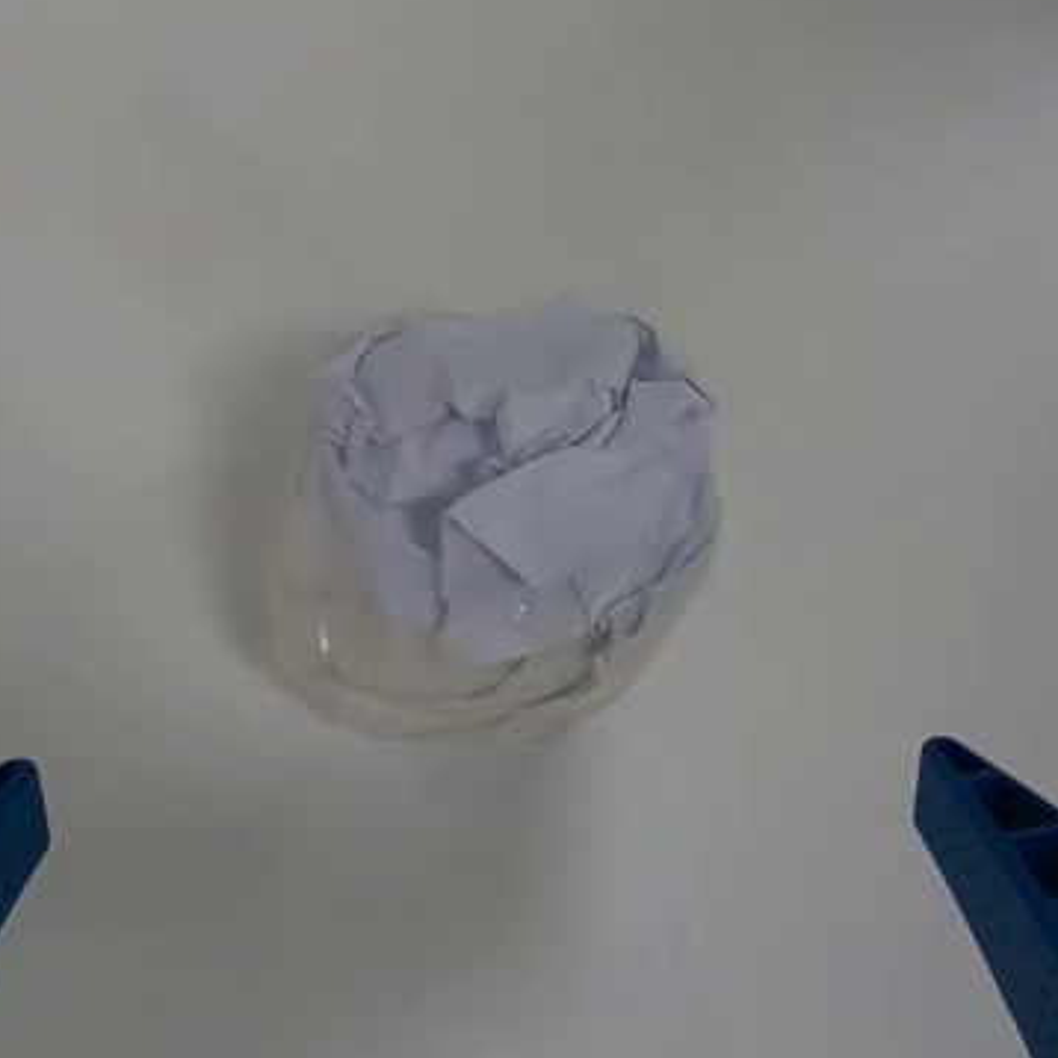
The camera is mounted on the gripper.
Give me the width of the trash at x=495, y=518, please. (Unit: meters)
roughly 0.07 meters
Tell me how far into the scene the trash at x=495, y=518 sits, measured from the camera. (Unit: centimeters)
roughly 15 centimeters
